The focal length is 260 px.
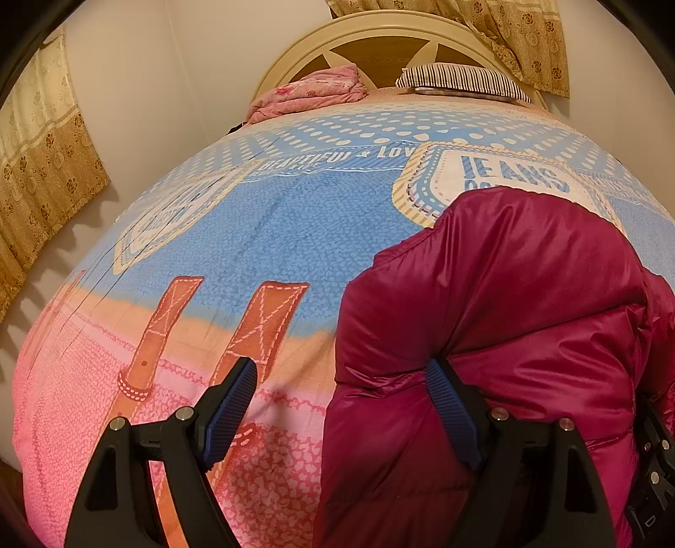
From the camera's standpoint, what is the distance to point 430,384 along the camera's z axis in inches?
3.87

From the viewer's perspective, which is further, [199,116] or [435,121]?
[199,116]

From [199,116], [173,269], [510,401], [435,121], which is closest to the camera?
[510,401]

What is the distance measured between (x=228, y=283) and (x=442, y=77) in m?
1.234

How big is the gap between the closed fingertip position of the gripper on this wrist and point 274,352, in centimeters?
5.3

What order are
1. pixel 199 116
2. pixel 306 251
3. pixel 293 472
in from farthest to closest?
pixel 199 116 → pixel 306 251 → pixel 293 472

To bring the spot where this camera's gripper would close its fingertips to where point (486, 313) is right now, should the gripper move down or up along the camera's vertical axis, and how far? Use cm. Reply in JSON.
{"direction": "up", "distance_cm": 2.5}

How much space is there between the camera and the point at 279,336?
0.170m

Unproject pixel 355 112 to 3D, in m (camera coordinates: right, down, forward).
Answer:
(0.048, -0.553, 0.674)

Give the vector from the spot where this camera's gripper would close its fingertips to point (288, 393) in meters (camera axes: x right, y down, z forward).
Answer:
(-0.029, 0.025, 0.009)

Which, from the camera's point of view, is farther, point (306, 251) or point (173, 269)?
point (173, 269)

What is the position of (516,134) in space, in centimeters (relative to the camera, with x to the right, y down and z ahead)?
(38.8, -34.1, 39.4)

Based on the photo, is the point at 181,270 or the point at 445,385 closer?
the point at 445,385

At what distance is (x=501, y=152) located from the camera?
321mm

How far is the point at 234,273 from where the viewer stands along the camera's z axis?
0.226 m

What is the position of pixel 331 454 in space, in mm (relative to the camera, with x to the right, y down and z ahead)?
(-4, 76, 102)

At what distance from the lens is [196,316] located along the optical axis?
0.652ft

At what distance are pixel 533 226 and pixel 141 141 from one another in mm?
1971

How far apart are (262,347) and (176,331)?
3.66 inches

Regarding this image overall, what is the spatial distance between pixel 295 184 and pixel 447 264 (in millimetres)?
289

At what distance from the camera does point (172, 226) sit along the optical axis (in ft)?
1.133

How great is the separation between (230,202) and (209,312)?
207 millimetres

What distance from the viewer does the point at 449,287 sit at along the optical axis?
0.299 ft

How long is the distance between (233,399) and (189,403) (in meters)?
0.096

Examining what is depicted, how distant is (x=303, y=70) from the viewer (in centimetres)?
113.4

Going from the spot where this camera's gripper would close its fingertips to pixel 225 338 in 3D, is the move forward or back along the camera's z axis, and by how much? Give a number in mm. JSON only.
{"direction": "forward", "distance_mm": 48}

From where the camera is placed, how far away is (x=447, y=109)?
1.926 ft
